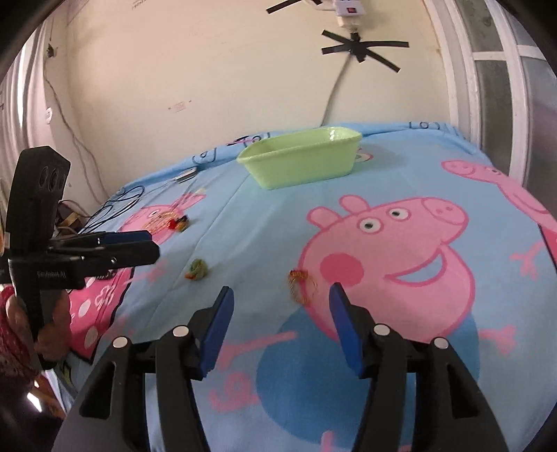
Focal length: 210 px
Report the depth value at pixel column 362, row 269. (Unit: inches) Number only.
5.5
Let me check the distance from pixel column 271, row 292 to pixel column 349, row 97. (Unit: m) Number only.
0.503
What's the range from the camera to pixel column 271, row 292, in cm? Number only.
14.6
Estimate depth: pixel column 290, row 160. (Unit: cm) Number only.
25.3
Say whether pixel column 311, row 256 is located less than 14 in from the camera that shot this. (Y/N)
Y.
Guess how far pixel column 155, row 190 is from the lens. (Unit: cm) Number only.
51.8
